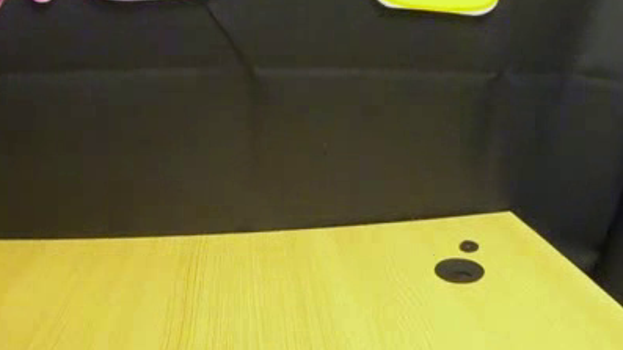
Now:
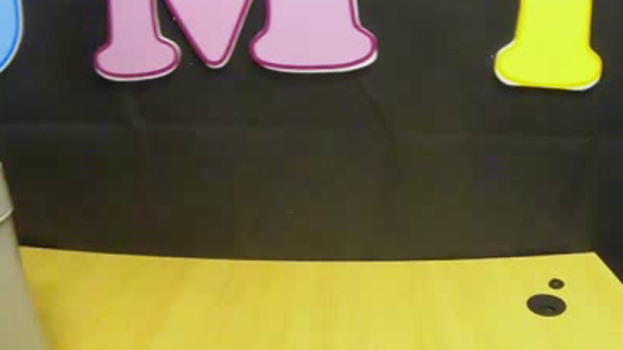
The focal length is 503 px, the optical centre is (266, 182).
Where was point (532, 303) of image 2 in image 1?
[442, 269]
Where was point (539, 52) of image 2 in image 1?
out of view
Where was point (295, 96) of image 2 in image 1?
[137, 30]
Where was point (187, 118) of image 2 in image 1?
[17, 67]
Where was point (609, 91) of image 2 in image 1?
[510, 23]
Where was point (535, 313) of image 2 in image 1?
[447, 279]
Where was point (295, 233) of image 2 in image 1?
[150, 199]
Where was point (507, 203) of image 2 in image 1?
[400, 153]
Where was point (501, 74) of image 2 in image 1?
out of view
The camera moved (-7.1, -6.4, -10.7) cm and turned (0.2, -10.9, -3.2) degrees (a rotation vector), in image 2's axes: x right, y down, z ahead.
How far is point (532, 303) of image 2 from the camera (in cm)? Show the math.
Same point in image 1: (442, 269)
Lens distortion: too large to triangulate
Depth by eye ≈ 63.9 cm
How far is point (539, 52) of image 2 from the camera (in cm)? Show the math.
Same point in image 1: out of view, so can't triangulate
Depth by eye ≈ 58.9 cm
